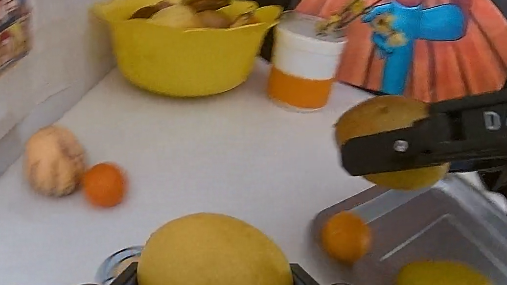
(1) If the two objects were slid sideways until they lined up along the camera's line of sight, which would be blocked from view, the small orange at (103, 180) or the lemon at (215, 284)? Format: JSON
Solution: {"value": "the small orange"}
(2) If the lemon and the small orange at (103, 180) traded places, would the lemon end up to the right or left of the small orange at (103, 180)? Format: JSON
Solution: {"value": "left"}
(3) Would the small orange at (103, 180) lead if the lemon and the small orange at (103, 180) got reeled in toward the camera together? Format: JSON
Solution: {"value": "no"}
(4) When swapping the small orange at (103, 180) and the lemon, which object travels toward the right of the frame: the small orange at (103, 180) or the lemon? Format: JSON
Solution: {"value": "the small orange"}
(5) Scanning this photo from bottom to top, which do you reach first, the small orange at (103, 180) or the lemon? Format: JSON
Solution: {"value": "the lemon"}
